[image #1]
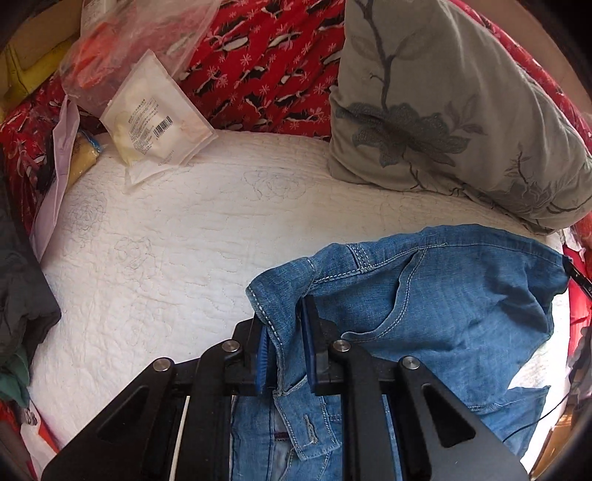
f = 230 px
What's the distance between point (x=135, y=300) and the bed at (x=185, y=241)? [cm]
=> Approximately 9cm
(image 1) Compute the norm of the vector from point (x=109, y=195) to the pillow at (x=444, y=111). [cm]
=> Approximately 45cm
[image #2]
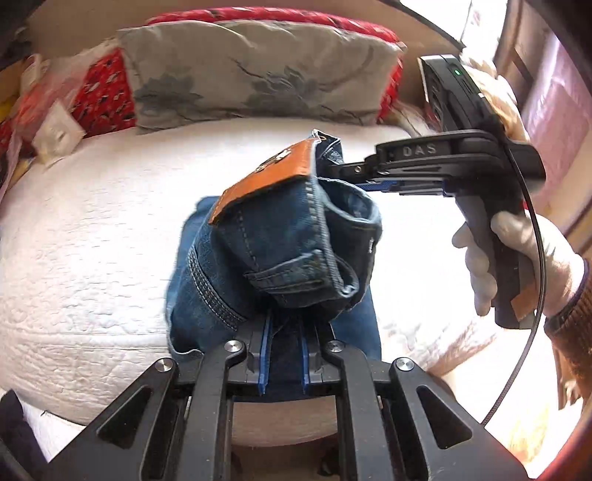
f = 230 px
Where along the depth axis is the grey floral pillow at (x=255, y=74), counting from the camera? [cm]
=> Approximately 38cm
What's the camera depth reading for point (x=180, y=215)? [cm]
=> Approximately 27cm
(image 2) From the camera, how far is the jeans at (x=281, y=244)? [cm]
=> Approximately 8cm
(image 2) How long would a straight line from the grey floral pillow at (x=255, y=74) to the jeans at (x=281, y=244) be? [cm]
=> Approximately 47cm
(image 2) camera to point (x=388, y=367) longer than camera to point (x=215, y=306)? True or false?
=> False
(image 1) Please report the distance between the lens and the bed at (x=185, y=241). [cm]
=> Approximately 24cm
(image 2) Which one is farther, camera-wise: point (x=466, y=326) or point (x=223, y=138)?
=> Point (x=223, y=138)
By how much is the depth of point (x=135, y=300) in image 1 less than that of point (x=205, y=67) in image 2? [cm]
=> 13cm
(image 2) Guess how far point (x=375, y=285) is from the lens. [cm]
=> Approximately 26cm
